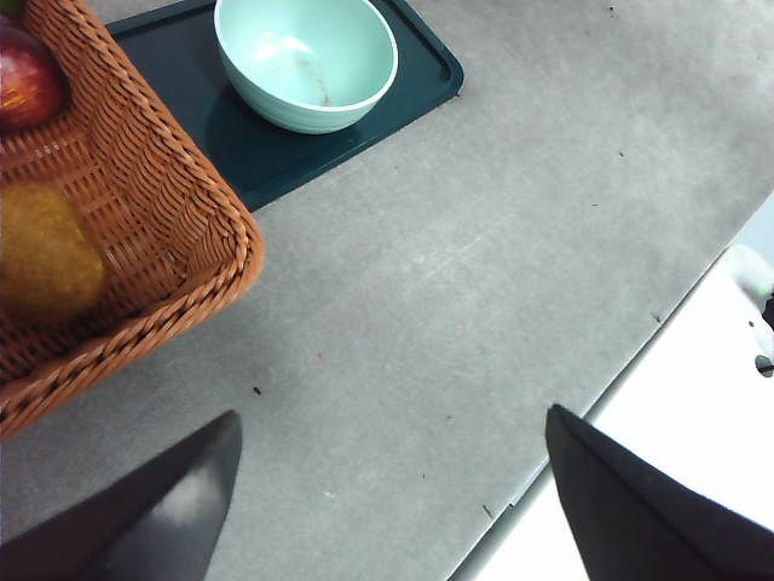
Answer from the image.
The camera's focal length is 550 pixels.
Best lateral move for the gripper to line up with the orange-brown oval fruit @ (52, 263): left.
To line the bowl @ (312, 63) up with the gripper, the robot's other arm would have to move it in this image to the right.
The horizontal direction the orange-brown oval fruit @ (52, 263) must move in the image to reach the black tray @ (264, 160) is right.
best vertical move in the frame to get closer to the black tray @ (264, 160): up
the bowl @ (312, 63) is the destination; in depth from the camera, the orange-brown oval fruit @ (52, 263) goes farther
